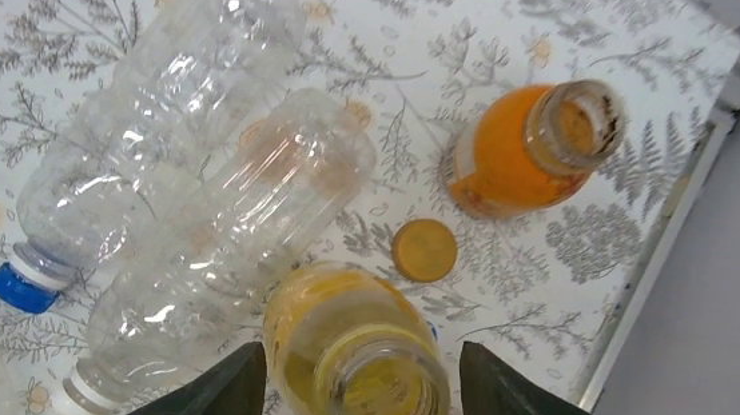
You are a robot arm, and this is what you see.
### Is the claim 'the white cap at (80,390) is nearer the camera than the tilted yellow bottle at (370,390)' false?
yes

### Making a collage where they overlap and the real depth order is kept, which of the blue cap at (23,286) or the tilted yellow bottle at (370,390) goes in front?
the tilted yellow bottle

### A curtain drawn across the picture starting from the left side would cover which first, the uncapped orange bottle at (534,147) or the white cap at (80,390)?
the white cap

### Which side of the loose orange-yellow cap at (422,250), right or left from the camera's view, is farther from the white cap at (80,390) for a hand to reach in?
right

